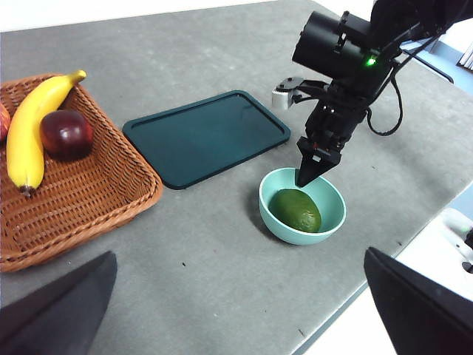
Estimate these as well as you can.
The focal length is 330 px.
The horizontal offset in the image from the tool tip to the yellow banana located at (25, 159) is 27cm left.
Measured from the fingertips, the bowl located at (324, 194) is 38cm away.
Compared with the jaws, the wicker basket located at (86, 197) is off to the left.
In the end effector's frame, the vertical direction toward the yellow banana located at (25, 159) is down.
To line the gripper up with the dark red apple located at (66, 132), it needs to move 23cm left.
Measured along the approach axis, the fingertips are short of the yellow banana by 29cm.
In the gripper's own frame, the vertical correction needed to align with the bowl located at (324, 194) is 12cm down.
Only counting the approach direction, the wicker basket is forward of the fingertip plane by 30cm.
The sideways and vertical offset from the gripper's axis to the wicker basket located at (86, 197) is 21cm left and 11cm down.
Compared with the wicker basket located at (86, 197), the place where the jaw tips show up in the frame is lower.
